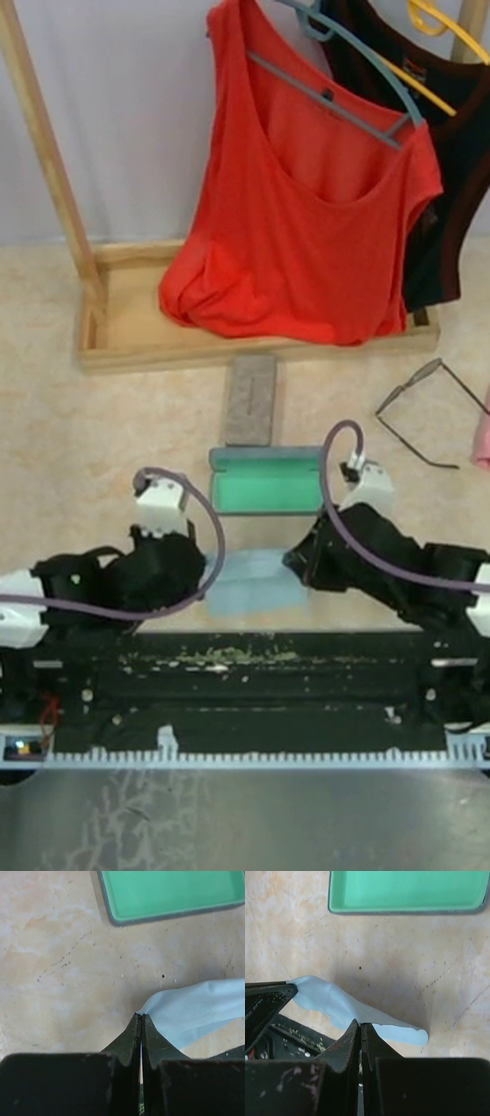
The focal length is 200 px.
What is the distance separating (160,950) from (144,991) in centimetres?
4.6

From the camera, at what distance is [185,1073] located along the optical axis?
0.031 metres

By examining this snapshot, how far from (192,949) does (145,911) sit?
6.6 centimetres

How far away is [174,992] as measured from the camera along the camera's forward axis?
0.508 ft

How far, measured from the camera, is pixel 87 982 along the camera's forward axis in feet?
0.642

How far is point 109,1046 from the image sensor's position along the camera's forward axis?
9.0 cm

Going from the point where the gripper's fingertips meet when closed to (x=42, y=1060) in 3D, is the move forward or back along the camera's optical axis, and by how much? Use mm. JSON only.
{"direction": "back", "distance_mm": 113}

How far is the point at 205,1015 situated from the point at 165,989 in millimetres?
60

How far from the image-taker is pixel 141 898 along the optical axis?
20.4cm

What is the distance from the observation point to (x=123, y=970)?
202 millimetres

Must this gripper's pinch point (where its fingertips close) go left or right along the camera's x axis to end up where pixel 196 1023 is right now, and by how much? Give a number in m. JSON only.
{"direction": "right", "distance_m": 0.047}

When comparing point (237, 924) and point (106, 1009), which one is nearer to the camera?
point (106, 1009)

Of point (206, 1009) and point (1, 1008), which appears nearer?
point (206, 1009)

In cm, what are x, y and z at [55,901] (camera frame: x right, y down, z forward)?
(-6.2, -8.6, 19.1)

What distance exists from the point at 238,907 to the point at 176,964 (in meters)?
0.109

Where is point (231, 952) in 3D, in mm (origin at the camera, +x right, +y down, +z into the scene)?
(128, -48, 223)

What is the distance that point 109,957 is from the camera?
0.199 meters

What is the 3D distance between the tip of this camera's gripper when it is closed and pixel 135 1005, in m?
0.056

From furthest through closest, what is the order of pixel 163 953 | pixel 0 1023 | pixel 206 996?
pixel 163 953, pixel 0 1023, pixel 206 996

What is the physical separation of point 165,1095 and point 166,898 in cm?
21.6

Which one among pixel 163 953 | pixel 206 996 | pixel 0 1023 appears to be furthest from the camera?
pixel 163 953

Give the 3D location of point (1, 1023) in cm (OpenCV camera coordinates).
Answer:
(-10.6, 2.6, 18.3)

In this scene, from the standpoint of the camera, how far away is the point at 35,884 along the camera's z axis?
0.189 m

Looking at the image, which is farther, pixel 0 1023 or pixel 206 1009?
pixel 0 1023

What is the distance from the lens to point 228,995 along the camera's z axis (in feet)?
0.512

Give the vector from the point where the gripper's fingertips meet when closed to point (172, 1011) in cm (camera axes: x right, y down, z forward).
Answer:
(2.4, -0.6, 0.6)
